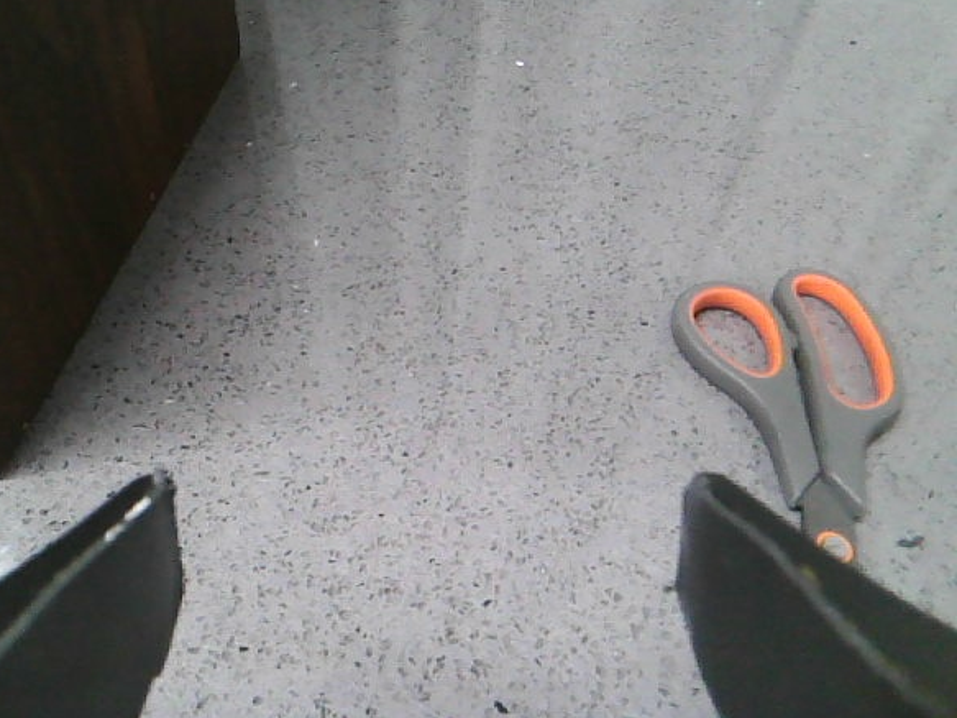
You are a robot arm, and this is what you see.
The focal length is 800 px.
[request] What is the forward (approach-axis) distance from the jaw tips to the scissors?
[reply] 14.1 centimetres
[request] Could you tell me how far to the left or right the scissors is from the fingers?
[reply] 12.9 centimetres right
